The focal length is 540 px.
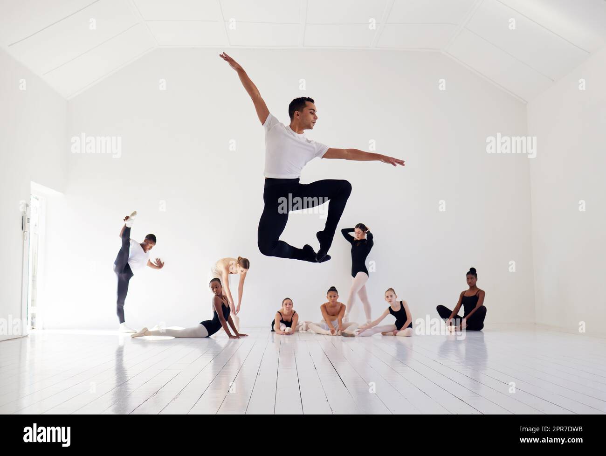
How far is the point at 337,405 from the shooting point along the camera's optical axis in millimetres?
2711

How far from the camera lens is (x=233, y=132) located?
26.6 ft

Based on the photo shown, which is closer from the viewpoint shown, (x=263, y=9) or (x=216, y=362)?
(x=216, y=362)

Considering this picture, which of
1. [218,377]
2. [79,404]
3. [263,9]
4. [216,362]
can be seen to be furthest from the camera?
[263,9]

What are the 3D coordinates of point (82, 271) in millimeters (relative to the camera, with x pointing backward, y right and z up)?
(-7777, -3178, -628)

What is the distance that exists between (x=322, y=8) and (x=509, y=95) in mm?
3336

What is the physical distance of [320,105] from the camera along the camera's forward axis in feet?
27.0

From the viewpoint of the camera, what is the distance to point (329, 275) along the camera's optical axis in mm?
7863

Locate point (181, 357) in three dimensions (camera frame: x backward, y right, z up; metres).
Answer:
(-4.55, -1.02, -1.09)

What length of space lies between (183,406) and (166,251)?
5.37 meters

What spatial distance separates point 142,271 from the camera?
25.4 ft

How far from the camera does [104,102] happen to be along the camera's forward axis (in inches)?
319

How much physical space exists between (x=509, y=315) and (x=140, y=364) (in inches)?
229

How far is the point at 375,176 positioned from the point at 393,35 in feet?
6.76

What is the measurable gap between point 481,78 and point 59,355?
7.02 metres

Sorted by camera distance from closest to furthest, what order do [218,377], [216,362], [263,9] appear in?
[218,377], [216,362], [263,9]

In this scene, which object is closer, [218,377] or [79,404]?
[79,404]

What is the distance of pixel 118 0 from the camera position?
6.68 meters

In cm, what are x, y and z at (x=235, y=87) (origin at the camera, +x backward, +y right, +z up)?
(-820, -102, 213)

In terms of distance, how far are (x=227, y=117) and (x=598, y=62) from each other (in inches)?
197

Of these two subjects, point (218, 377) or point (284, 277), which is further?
point (284, 277)

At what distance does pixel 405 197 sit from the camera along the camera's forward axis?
8.10 m

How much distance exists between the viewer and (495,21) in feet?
23.1
